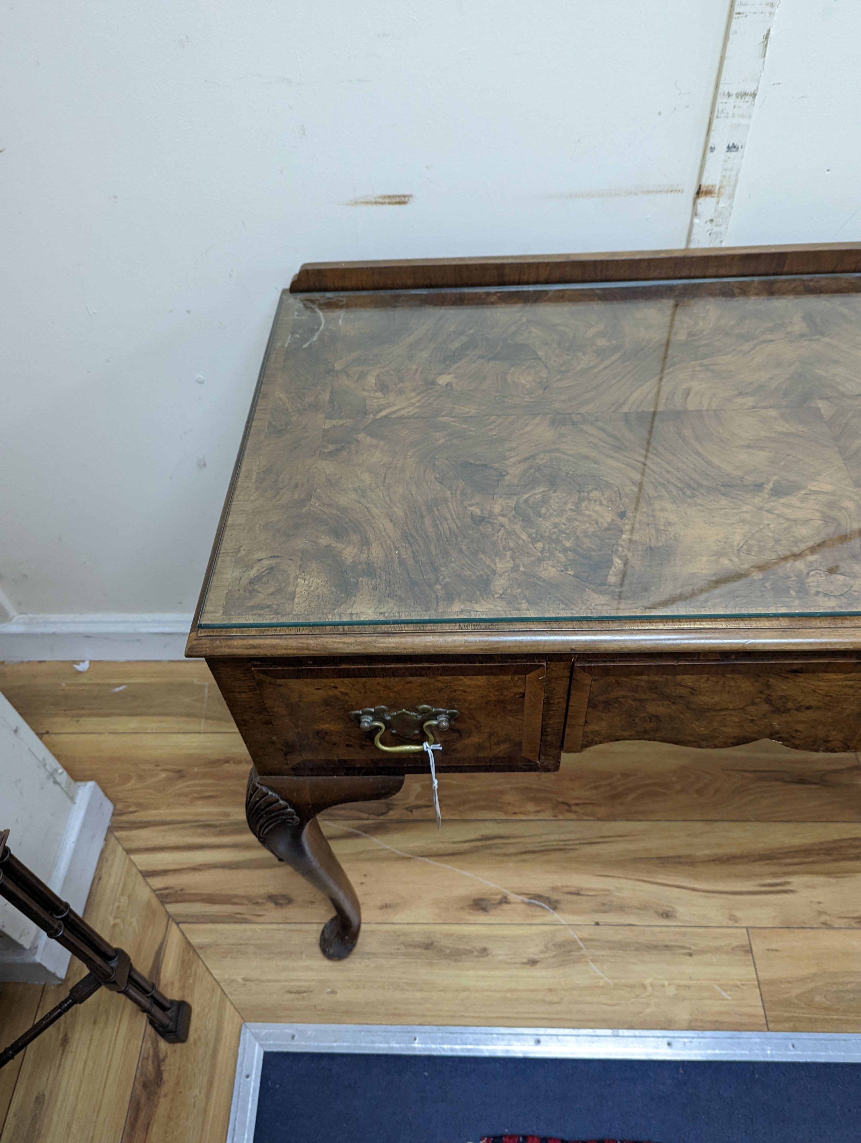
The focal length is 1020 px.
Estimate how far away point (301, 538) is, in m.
0.929
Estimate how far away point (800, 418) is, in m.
0.979
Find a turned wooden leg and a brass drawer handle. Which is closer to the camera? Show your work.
Turned wooden leg: at (306, 840), depth ≈ 113.7 cm
Brass drawer handle: at (404, 725), depth ≈ 95.3 cm
Comparison: 95.3 < 113.7
Closer: brass drawer handle
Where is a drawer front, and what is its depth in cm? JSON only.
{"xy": [460, 689], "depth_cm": 91.7}
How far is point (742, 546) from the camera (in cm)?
88.7
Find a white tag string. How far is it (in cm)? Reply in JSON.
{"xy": [433, 777], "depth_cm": 97.5}
